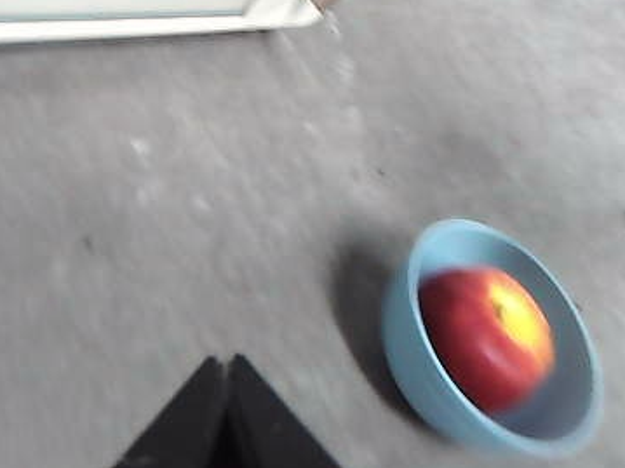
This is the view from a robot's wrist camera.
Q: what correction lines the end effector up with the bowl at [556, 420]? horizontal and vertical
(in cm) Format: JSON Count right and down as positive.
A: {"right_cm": 16.7, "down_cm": 18.3}
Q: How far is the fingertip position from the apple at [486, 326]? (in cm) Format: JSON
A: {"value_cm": 31.0}
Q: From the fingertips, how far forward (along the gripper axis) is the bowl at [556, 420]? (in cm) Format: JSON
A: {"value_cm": 23.3}
